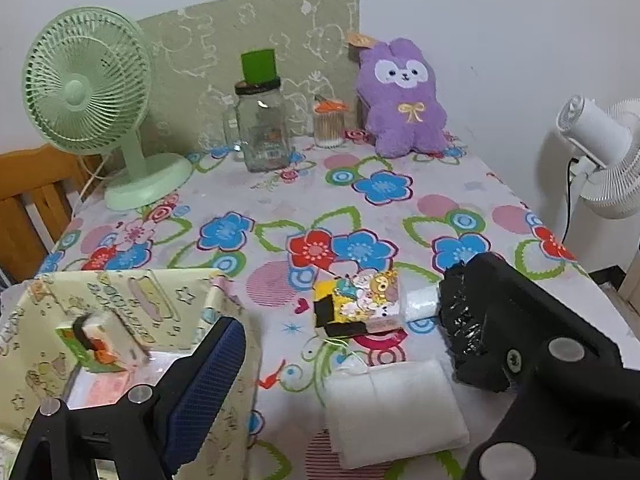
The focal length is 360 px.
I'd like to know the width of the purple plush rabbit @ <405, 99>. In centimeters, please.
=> Something like 12.1 cm.
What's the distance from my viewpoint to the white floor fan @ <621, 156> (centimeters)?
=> Close to 59.0 cm.
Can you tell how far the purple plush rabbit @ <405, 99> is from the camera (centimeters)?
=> Looks like 53.6 cm.
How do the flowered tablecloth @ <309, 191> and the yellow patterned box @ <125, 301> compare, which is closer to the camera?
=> Closer: the yellow patterned box
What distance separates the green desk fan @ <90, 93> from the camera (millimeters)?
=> Maybe 322 mm.
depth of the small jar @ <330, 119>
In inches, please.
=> Approximately 22.4 in.
